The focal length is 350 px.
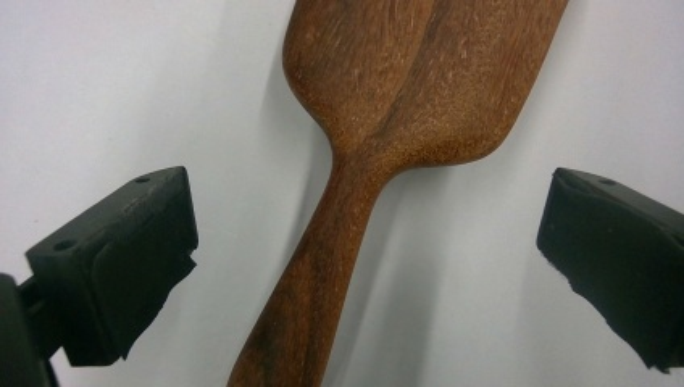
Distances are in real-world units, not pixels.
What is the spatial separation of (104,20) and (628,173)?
229 mm

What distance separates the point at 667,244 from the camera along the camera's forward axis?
2.30 inches

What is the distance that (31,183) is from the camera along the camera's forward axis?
14.2 centimetres

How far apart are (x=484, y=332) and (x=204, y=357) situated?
0.11 metres

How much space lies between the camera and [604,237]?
7.0cm

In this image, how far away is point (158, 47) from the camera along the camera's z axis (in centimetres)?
14.7

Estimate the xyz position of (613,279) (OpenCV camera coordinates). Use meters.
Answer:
(0.054, 0.017, 0.069)

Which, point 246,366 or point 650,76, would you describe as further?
point 650,76

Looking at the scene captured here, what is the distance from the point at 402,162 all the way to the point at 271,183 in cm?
5.7

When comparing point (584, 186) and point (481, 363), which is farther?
point (481, 363)

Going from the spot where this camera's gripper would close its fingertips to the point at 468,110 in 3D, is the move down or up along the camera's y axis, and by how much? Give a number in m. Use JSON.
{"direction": "up", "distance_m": 0.021}

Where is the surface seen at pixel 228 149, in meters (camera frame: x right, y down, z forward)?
(-0.047, -0.018, 0.143)

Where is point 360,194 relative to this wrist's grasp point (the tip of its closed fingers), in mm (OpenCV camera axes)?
(1, 5, 2)

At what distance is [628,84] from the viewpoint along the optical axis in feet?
0.48

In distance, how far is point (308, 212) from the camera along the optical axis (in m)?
0.14

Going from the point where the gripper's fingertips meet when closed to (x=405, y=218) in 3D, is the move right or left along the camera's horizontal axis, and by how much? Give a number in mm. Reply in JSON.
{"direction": "right", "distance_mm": 21}

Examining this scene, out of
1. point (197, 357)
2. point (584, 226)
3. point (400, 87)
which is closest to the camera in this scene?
point (584, 226)

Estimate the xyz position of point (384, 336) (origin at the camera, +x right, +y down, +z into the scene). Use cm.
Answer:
(1.7, 5.5, 13.6)

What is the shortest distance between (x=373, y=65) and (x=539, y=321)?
0.12 m

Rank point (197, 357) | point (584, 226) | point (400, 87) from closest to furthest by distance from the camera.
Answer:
point (584, 226)
point (400, 87)
point (197, 357)

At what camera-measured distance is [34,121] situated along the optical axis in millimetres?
144

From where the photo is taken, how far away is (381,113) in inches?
4.25

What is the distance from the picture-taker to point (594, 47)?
5.84 inches

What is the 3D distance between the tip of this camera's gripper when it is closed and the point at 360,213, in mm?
12

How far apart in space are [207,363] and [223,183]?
0.07 m

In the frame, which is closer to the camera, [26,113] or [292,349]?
[292,349]

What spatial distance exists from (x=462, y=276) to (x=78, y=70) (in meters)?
0.18
